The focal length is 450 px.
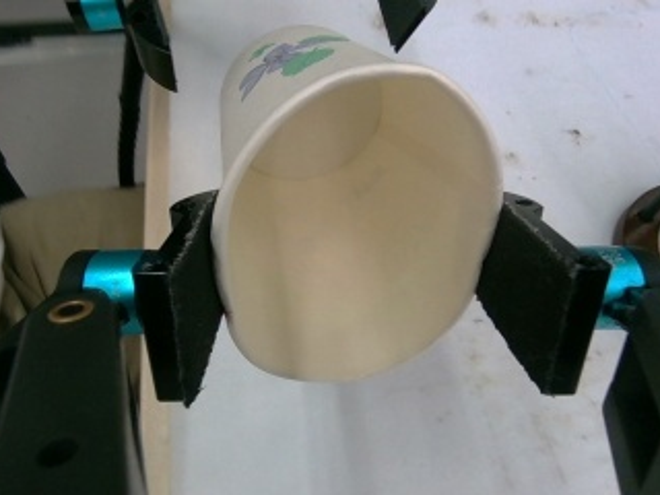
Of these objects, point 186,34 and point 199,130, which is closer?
point 199,130

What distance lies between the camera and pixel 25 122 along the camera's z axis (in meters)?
1.172

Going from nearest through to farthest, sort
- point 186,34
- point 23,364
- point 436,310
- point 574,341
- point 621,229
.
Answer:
point 23,364 → point 574,341 → point 436,310 → point 621,229 → point 186,34

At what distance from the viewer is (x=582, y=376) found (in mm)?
212

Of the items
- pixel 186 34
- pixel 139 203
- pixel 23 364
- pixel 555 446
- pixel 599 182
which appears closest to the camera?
pixel 23 364

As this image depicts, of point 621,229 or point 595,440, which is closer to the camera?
point 595,440

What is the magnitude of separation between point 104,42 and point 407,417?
1.535m

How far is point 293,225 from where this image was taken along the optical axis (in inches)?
5.37

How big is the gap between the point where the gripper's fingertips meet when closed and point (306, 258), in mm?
18

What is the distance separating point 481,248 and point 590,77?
0.288 metres

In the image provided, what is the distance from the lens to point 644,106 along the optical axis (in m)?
0.305

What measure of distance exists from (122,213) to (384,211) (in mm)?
294

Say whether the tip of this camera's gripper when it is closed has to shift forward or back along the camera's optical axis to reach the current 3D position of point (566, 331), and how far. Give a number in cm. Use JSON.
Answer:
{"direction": "back", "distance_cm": 3.4}

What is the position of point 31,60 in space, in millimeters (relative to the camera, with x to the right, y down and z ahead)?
(-891, -558, 1295)

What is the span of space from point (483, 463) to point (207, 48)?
12.37 inches

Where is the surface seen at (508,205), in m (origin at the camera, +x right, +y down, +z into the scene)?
(0.038, -0.009, 0.097)

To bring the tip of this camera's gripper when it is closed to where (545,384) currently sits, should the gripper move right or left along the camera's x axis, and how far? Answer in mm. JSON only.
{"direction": "right", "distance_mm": 35}

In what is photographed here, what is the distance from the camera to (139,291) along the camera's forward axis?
73 millimetres

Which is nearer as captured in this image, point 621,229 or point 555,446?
point 555,446

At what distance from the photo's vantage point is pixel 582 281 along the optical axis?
0.075 metres

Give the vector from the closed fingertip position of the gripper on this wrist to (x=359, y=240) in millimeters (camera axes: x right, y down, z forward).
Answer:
(4, -11, 17)

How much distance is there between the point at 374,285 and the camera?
11.9 centimetres

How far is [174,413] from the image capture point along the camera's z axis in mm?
197

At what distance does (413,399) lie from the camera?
20.4cm

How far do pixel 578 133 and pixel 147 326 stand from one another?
0.984 feet

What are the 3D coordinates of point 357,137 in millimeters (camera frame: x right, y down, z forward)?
(9, -36, 145)

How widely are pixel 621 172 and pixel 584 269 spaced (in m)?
0.246
